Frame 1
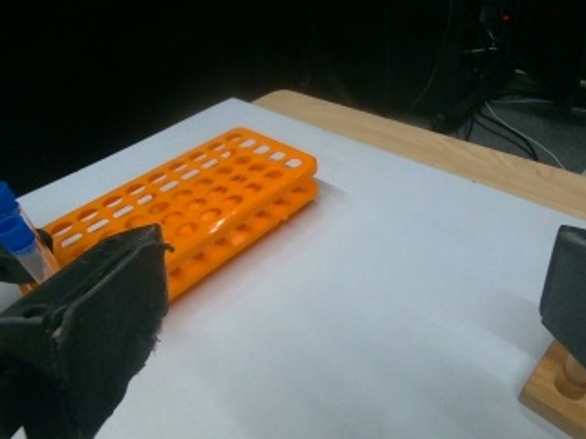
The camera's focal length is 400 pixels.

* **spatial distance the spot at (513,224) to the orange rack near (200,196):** 26.5 cm
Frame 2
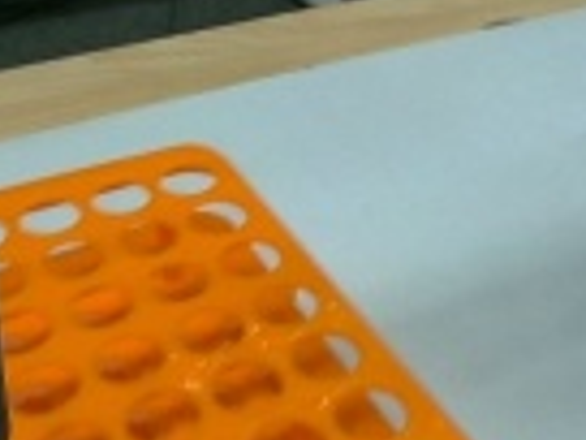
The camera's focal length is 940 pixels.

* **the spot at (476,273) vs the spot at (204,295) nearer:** the spot at (204,295)
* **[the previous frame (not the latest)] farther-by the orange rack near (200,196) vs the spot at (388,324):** 6.9 cm
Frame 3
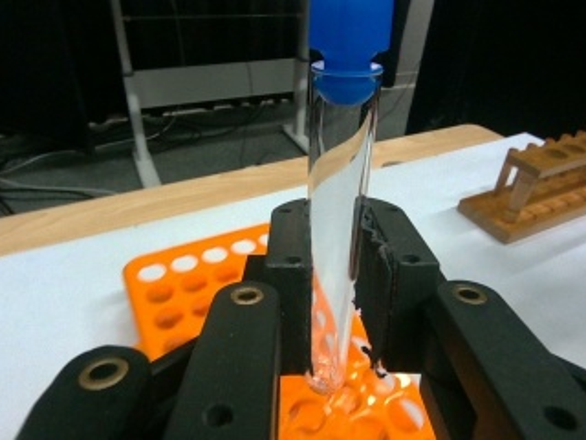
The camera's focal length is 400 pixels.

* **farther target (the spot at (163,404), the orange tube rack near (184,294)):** the orange tube rack near (184,294)
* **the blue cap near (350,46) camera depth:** 6.2 cm
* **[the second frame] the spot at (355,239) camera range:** 36.1 cm
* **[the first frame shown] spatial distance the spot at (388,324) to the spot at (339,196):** 15.4 cm
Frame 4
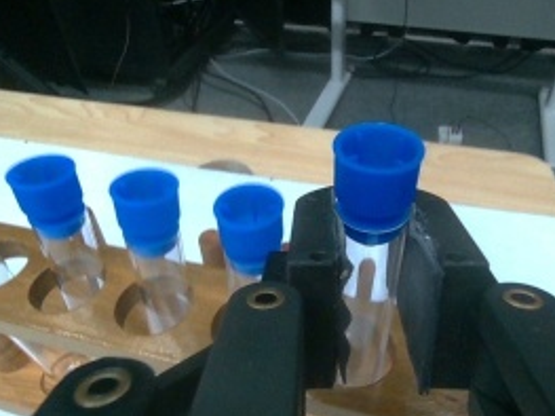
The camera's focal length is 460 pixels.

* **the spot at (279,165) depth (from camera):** 36.3 cm
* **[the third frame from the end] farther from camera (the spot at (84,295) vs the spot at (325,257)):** the spot at (325,257)
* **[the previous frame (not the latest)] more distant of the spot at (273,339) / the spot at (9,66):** the spot at (9,66)
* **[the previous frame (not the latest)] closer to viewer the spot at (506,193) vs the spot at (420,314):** the spot at (420,314)
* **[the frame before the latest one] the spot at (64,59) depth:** 135.0 cm
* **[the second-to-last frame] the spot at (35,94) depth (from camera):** 150.2 cm
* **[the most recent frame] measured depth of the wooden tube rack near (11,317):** 14.3 cm
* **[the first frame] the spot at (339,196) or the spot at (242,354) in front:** the spot at (242,354)
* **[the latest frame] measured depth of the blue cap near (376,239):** 7.3 cm
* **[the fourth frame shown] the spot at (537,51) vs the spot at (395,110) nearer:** the spot at (395,110)
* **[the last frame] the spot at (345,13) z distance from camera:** 151.6 cm
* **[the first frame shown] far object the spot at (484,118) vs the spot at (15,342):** the spot at (484,118)
